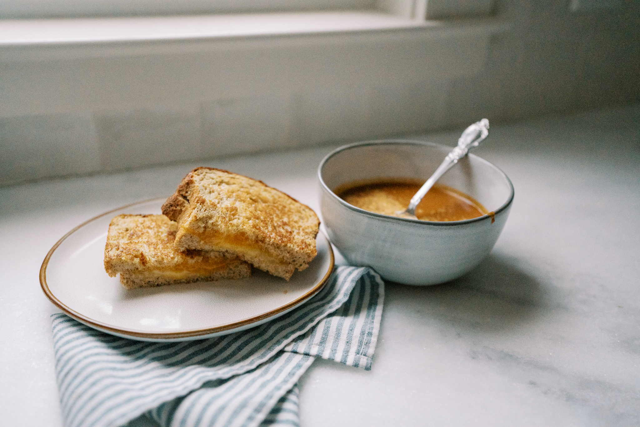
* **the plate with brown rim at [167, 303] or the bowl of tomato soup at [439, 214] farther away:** The bowl of tomato soup
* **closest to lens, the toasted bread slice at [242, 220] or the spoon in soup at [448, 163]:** The toasted bread slice
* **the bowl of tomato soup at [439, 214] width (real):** 5.6 inches
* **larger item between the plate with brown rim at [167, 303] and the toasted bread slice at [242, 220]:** The plate with brown rim
